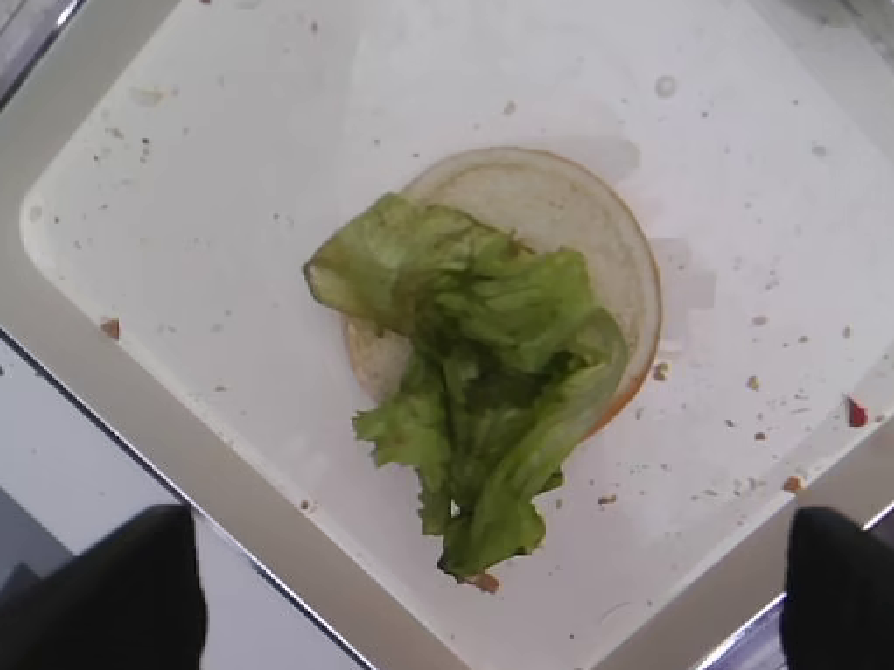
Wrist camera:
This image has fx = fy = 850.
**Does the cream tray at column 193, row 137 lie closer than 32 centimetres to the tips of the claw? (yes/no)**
yes

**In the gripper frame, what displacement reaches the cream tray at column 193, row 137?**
8.9 centimetres to the left / 3.6 centimetres up / 16.2 centimetres forward

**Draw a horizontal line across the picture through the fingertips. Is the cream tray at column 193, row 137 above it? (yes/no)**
yes

